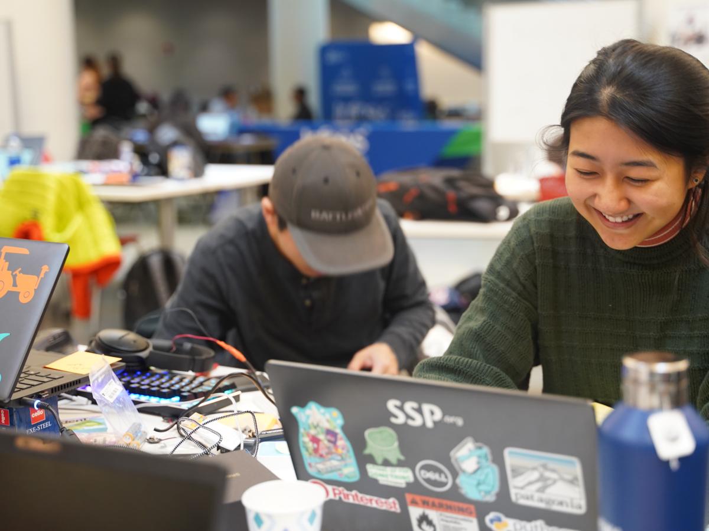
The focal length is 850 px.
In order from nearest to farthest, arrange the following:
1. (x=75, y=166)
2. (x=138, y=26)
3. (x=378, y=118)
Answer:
(x=75, y=166) → (x=378, y=118) → (x=138, y=26)

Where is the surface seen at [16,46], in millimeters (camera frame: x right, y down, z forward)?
(-2712, -1760, 6785)

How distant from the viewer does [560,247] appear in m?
1.45

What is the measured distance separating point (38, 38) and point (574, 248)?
6.39 m

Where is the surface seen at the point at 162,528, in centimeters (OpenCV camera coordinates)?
(-15, 20, 64)

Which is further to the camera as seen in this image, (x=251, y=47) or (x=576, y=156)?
(x=251, y=47)

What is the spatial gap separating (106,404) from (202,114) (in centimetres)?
918

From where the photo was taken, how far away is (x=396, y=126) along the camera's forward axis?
338 inches

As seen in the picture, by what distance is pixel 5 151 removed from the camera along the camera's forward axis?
4.39m

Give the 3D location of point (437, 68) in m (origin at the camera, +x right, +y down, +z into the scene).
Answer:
(1.57, -3.74, 16.05)

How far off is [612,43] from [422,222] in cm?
219

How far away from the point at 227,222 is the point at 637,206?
39.8 inches

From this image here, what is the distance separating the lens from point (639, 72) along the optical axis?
1233 mm

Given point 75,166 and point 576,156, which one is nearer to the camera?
point 576,156

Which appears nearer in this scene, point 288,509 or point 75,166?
point 288,509

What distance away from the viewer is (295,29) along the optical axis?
11047 mm

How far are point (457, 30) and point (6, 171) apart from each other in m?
9.20

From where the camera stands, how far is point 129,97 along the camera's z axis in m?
9.28

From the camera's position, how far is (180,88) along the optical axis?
54.5 ft

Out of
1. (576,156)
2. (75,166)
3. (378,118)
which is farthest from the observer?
(378,118)

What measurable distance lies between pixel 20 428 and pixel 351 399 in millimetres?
599

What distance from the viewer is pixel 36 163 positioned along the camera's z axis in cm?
454

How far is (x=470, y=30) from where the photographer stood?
1238 cm
